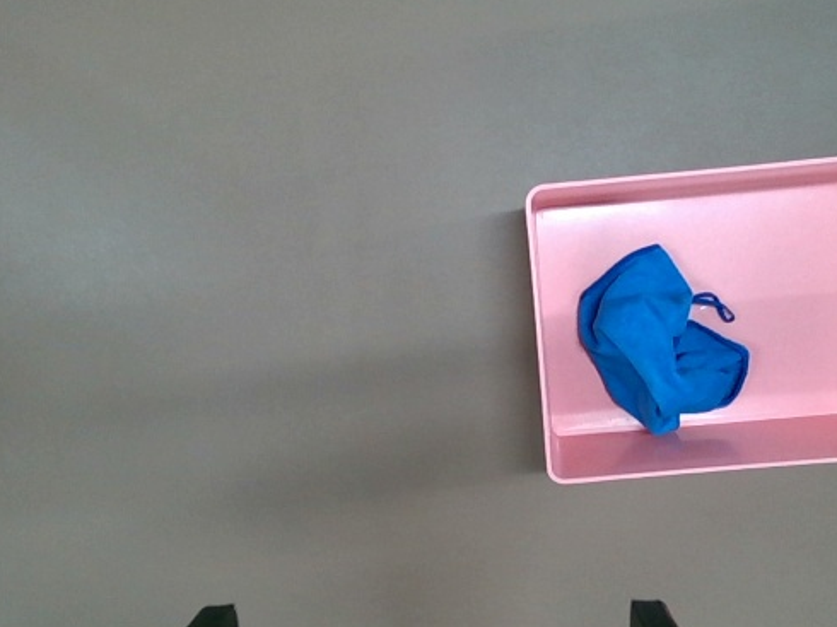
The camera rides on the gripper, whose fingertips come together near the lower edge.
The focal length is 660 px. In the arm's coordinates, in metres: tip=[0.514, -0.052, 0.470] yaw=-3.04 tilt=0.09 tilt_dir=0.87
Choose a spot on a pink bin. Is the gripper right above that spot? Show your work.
Pink bin: at (731, 458)
Spot straight below the gripper: (495, 347)
Offset right in the image ≈ 0.201 m
Offset up in the image ≈ -0.084 m
Image right, in the arm's axes = (cos(yaw), sin(yaw)) = (cos(-3.04), sin(-3.04)) = (-0.995, -0.101)
Image up, in the arm's axes = (-sin(yaw), cos(yaw)) = (0.101, -0.995)
Move = offset right × image right + offset up × image up = 0.201 × (-0.995, -0.101) + (-0.084) × (0.101, -0.995) = (-0.208, 0.063) m
New position = tip + move = (0.514, -0.052) + (-0.208, 0.063) = (0.306, 0.011) m
Distance to move = √((-0.208)² + 0.063²) = 0.217 m
Lined up (within 0.02 m)? 0.217 ≥ 0.02, so no
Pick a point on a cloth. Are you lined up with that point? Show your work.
Cloth: at (655, 356)
Spot straight below the gripper: (495, 347)
Offset right in the image ≈ 0.135 m
Offset up in the image ≈ 0.002 m
Image right, in the arm's axes = (cos(yaw), sin(yaw)) = (cos(-3.04), sin(-3.04)) = (-0.995, -0.101)
Image up, in the arm's axes = (-sin(yaw), cos(yaw)) = (0.101, -0.995)
Move = offset right × image right + offset up × image up = 0.135 × (-0.995, -0.101) + 0.002 × (0.101, -0.995) = (-0.134, -0.016) m
New position = tip + move = (0.514, -0.052) + (-0.134, -0.016) = (0.380, -0.068) m
Distance to move = √((-0.134)² + (-0.016)²) = 0.135 m
Lined up (within 0.02 m)? 0.135 ≥ 0.02, so no
